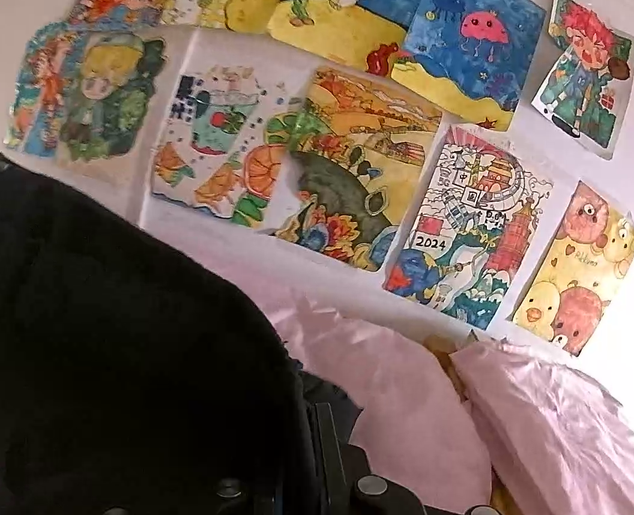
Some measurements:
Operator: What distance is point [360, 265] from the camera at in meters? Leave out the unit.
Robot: 0.759
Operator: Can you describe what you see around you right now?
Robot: I see a pale wall covered with colourful, hand-coloured pictures, including sea scenes, cartoon characters, and fruit and drinks. Below them are crinkled pink items with some yellowish-brown showing between them. A large black shape fills the lower left of my view, with dark parts and round metal fasteners along the bottom.
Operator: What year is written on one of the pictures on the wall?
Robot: The year 2024 is written on it.
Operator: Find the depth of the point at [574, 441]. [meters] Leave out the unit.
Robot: 0.412
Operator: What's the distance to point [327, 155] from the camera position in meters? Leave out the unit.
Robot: 0.702
